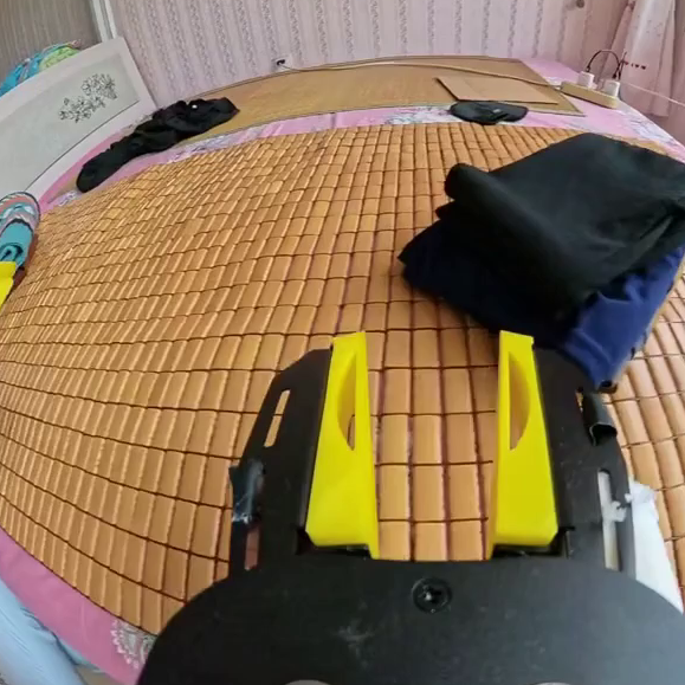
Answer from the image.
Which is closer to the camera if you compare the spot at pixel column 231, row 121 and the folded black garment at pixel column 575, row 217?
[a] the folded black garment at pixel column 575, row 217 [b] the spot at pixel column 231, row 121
a
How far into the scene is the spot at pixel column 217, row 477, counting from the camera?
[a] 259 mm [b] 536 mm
a
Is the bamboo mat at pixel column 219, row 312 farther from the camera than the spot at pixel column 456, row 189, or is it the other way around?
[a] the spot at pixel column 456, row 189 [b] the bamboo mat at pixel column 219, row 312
b
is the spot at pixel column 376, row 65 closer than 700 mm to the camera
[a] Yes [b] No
b
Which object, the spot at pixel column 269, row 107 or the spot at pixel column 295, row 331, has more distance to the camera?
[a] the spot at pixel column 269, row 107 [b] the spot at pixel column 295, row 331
a
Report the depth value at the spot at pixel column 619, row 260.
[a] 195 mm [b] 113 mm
a
